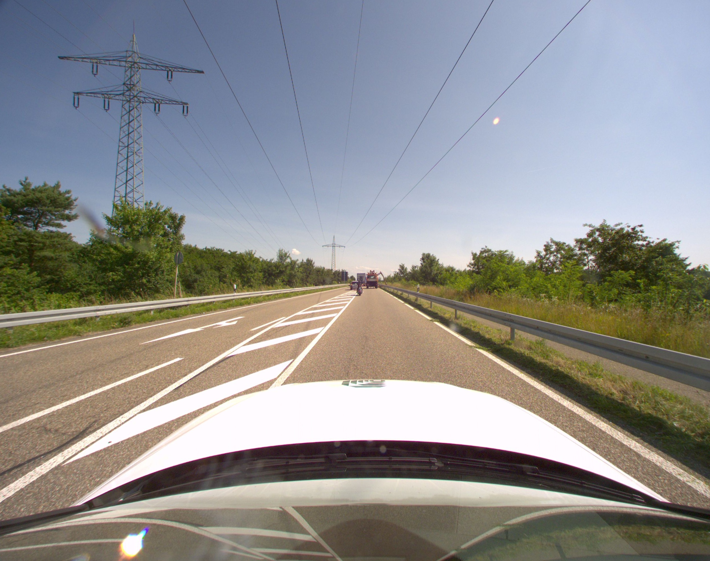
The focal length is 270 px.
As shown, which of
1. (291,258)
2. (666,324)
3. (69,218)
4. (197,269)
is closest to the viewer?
(666,324)

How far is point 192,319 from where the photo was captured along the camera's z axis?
10.7m

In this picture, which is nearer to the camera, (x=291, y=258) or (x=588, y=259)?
(x=588, y=259)

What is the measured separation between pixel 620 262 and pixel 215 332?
2206 centimetres

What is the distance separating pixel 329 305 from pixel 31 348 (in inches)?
471

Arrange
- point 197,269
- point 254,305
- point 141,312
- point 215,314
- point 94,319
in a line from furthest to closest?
point 197,269 > point 254,305 > point 215,314 > point 141,312 > point 94,319

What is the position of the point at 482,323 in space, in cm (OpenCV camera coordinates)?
(472, 169, 1020)

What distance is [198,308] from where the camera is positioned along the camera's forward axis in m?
13.0

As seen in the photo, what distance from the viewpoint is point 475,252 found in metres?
38.1

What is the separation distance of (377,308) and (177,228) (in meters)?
15.2

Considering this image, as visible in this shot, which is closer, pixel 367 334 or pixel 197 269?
pixel 367 334

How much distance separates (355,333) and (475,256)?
30.6 m

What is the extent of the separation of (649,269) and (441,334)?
15574 mm

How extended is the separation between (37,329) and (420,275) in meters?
51.0

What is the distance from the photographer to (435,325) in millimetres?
9087

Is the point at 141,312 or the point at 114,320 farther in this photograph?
the point at 141,312

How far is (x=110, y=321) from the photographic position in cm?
862

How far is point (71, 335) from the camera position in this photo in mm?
7393

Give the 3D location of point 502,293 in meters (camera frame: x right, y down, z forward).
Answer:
(8.05, 0.81, 15.03)

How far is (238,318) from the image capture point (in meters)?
11.1

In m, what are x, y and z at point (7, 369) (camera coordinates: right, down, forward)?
(-6.30, 1.59, 4.75)

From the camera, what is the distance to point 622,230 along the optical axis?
1578cm

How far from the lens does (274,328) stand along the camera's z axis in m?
8.69
